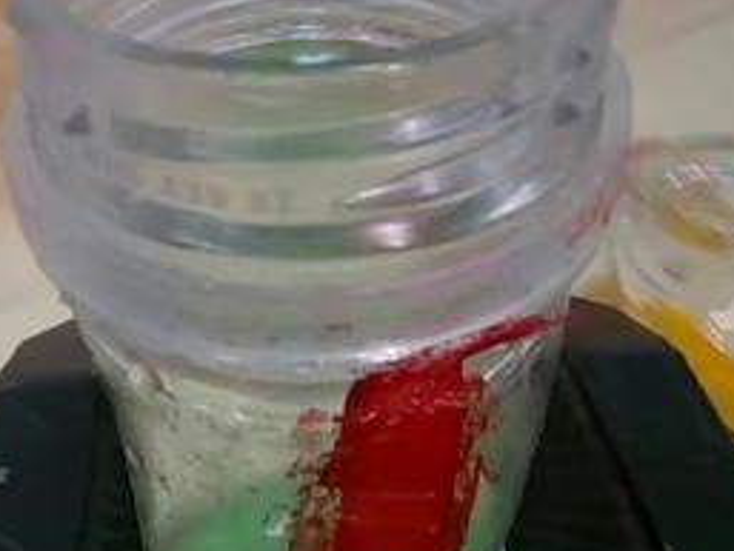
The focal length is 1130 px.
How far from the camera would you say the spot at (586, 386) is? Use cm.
About 7.3 centimetres

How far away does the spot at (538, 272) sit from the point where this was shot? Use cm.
About 6.3 centimetres

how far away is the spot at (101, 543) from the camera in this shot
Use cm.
About 6.5 centimetres

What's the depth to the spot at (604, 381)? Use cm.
About 7.3 centimetres

